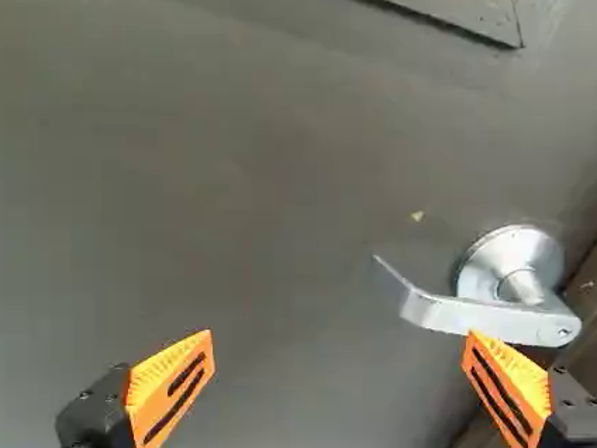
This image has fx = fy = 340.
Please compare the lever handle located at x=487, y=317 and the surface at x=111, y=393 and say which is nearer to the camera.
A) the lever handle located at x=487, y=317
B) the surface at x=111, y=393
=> B
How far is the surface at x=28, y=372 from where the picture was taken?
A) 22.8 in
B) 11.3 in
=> B
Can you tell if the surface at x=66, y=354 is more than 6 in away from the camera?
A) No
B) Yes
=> B
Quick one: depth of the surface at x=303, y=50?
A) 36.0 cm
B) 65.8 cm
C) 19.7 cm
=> C
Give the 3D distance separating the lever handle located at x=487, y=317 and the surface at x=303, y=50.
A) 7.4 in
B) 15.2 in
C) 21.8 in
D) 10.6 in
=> A
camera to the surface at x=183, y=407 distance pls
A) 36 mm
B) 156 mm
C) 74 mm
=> B
